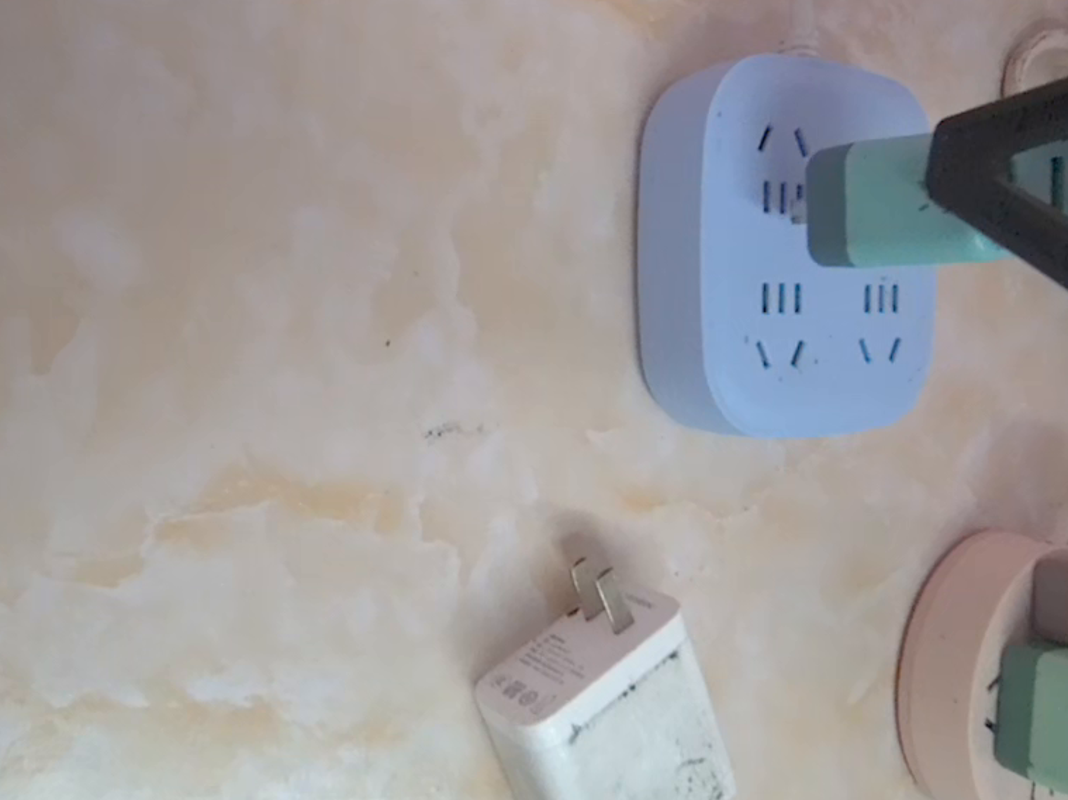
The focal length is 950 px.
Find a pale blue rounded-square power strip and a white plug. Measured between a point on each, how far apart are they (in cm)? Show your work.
Pale blue rounded-square power strip: at (787, 347), depth ~ 25.9 cm
White plug: at (598, 710), depth ~ 23.1 cm
Offset across the image ~ 10.0 cm
Depth offset = 25.9 - 23.1 = 2.8 cm
Total distance = sqrt(offset across the image**2 + depth offset**2) = sqrt(10.0**2 + 2.8**2) = 10.4 cm
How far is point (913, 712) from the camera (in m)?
0.336
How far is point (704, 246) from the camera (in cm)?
24.2
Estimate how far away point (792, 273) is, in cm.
25.8
